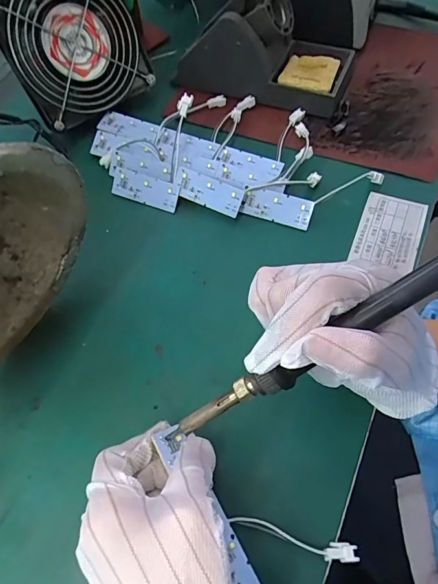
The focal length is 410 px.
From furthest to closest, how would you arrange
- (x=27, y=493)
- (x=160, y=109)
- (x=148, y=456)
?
(x=160, y=109) > (x=27, y=493) > (x=148, y=456)

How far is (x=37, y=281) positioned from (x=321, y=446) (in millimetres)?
236

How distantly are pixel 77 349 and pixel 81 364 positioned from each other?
0.56 inches

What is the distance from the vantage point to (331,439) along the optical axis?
0.263 metres

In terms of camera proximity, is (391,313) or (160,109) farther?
(160,109)

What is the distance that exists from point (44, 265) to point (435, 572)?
0.434 metres

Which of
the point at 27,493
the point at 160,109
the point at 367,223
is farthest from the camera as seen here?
the point at 160,109

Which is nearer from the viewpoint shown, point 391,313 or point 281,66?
point 391,313

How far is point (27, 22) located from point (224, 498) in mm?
414

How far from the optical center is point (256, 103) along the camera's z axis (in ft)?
1.391

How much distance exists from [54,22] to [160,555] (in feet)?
1.386

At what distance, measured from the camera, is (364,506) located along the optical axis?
436 millimetres

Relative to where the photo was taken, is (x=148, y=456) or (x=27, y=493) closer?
(x=148, y=456)

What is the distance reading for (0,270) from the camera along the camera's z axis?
302 mm

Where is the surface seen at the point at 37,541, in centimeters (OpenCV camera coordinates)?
(-11.3, 15.5, 25.1)

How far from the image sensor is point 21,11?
1.161 feet

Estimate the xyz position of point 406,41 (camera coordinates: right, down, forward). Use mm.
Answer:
(217, -289, 474)

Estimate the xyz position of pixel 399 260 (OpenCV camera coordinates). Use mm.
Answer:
(147, -25, 330)

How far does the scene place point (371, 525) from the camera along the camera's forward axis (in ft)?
1.403

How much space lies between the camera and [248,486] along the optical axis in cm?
26.0

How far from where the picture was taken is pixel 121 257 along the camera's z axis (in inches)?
14.02

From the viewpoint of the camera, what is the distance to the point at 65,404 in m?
0.294

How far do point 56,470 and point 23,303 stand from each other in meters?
0.124
